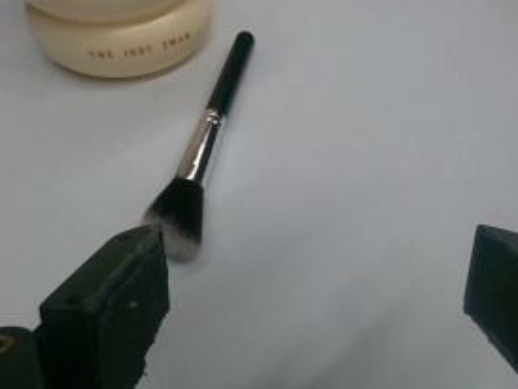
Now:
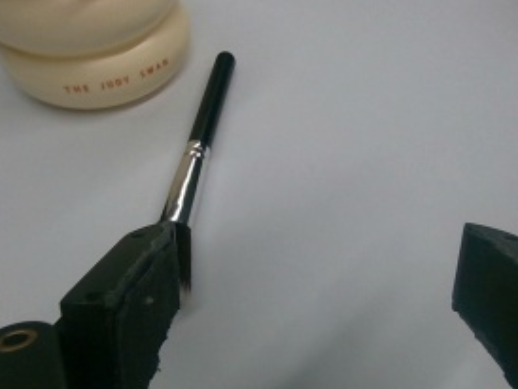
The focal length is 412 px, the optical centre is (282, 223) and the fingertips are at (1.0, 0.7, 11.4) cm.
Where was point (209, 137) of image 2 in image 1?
[226, 107]
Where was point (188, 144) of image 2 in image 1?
[204, 112]
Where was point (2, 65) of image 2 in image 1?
[30, 28]
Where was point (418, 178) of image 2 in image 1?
[428, 171]
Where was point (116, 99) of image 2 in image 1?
[137, 68]
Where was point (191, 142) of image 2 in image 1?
[208, 110]
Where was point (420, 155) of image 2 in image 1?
[430, 148]
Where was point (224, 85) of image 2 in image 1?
[242, 61]
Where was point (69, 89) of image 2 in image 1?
[93, 54]
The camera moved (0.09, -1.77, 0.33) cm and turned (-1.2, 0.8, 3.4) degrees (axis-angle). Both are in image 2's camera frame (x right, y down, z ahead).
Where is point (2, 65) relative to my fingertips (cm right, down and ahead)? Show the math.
In image 1: (30, 28)
Lens distortion: small
Without the rotation = (30, 28) rotated by (1.2, -0.8, -3.4) degrees = (8, 31)
Parallax in y = 31 - 65 = -34 px
Pixels from centre = 31 - 223 = -192 px
Depth = (focal length * move down - pixels from centre * move ahead) / parallax = (412 * (-1.77) - (-192) * 0.33) / (-34) = (-729.24 - (-63.36)) / (-34) = -665.88 / (-34) = 19.6 cm
Right of the camera: about -13.5 cm
Down from the camera: about -7.6 cm
Offset = (right, down, depth) - fingertips = (-13.5, -7.6, 19.6) - (1.0, 0.7, 11.4) = (-14.5, -8.3, 8.2) cm
Would closing now pinch that exact spot? no
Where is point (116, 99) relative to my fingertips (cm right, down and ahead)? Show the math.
In image 1: (137, 68)
Lens distortion: small
Without the rotation = (137, 68) rotated by (1.2, -0.8, -3.4) degrees = (120, 66)
Parallax in y = 66 - 99 = -33 px
Pixels from centre = 66 - 223 = -157 px
Depth = (focal length * move down - pixels from centre * move ahead) / parallax = (412 * (-1.77) - (-157) * 0.33) / (-33) = (-729.24 - (-51.81)) / (-33) = -677.43 / (-33) = 20.5 cm
Right of the camera = (x - centre x) * depth / focal length = (116 - 282) * 20.5 / 412 = -8.3 cm
Down from the camera = (y - centre y) * depth / focal length = (99 - 223) * 20.5 / 412 = -6.2 cm
Offset = (right, down, depth) - fingertips = (-8.3, -6.2, 20.5) - (1.0, 0.7, 11.4) = (-9.3, -6.9, 9.1) cm
Would closing now pinch that exact spot? no
